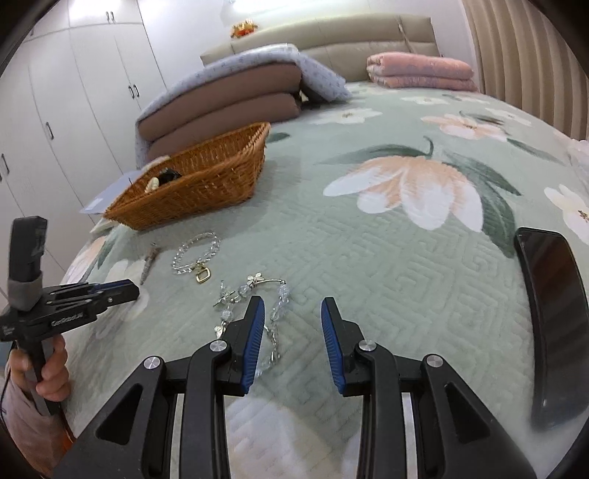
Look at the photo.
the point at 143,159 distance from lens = 0.732 meters
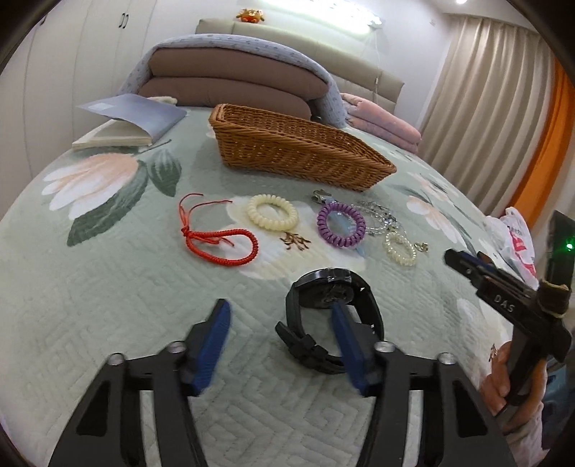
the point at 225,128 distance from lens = 0.217 meters
